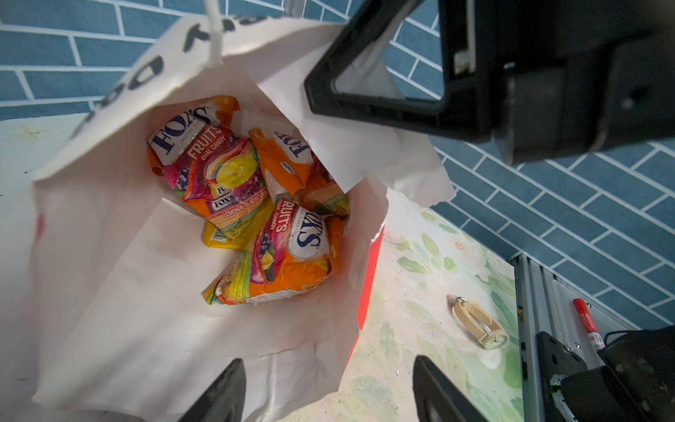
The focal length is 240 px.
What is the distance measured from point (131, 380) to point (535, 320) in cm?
55.8

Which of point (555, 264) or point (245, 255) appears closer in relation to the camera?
point (245, 255)

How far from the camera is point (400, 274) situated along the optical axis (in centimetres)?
36.7

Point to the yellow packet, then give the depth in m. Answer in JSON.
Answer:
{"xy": [222, 237], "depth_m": 0.289}

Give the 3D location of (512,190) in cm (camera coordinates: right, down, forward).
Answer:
(39.3, -8.0, 50.4)

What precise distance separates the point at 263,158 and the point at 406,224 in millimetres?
313

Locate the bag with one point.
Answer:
(109, 292)

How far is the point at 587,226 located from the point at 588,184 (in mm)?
81

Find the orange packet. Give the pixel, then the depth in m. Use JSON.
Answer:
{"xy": [285, 157], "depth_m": 0.237}

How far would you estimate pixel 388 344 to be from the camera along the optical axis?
0.28 m

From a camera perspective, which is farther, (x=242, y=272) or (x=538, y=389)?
(x=538, y=389)

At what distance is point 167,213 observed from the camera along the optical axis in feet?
0.94

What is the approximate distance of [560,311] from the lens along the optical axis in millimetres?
443

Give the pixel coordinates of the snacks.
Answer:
[256, 219]

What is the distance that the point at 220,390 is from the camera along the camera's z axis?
7.5cm

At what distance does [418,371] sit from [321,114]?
10.4 cm

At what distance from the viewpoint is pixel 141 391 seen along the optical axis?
182 millimetres

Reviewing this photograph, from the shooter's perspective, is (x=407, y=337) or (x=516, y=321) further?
(x=516, y=321)

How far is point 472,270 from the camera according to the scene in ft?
1.43

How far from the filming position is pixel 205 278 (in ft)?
0.83

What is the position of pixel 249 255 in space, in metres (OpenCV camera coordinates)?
(-0.075, 0.022, 0.225)
